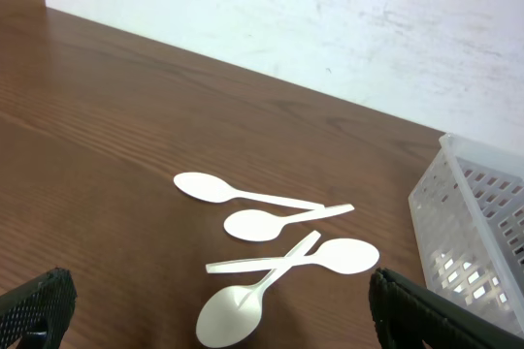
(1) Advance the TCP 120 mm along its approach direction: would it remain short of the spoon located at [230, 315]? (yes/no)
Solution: No
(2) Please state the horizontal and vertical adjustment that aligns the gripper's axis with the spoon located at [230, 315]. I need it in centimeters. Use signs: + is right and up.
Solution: (1.0, -12.5)
